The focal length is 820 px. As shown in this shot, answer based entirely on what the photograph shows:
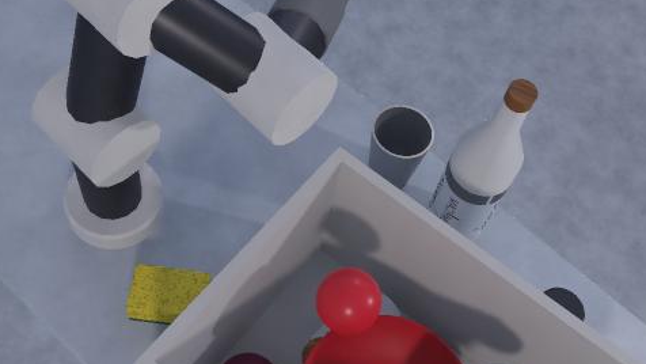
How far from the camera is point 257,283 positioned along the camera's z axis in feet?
2.848

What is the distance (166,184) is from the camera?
106.3 centimetres

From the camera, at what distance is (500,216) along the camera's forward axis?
1.092 metres

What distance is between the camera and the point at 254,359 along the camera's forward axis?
895 mm

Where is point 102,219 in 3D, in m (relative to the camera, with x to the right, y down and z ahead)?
(-0.264, 0.045, 0.991)

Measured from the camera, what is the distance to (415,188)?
43.31 inches

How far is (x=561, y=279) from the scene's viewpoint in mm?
1056

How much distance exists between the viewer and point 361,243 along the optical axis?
952mm

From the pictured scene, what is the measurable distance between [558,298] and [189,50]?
1.556ft

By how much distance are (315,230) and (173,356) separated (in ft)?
0.809

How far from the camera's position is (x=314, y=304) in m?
1.000

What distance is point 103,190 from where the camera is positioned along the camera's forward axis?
930 millimetres

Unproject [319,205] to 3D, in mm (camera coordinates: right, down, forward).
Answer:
(-4, 26, 890)

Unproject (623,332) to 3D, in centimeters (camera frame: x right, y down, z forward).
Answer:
(37.9, 18.9, 102.9)
